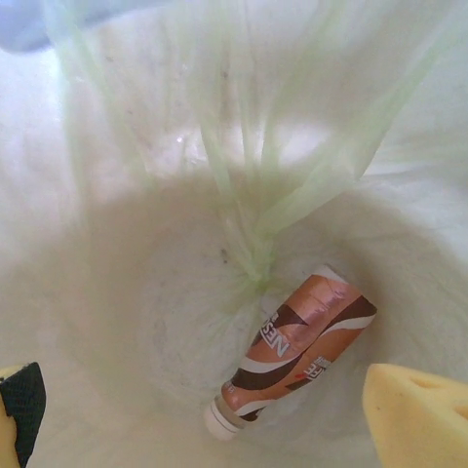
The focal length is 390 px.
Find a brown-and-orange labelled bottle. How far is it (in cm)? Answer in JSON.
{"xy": [325, 314], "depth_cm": 28.1}
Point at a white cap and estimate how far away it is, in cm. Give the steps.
Location: (216, 423)
Edges: (205, 409), (231, 438)
Size in pixels = √((231 - 205)² + (438 - 409)²) = 39 px
Physical size ≈ 3.1 cm
Distance = focal length × physical size / size in pixels = 390 × 3.1 / 39 = 31.0 cm
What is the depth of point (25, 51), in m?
0.146
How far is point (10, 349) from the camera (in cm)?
20.6
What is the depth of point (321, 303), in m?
0.284
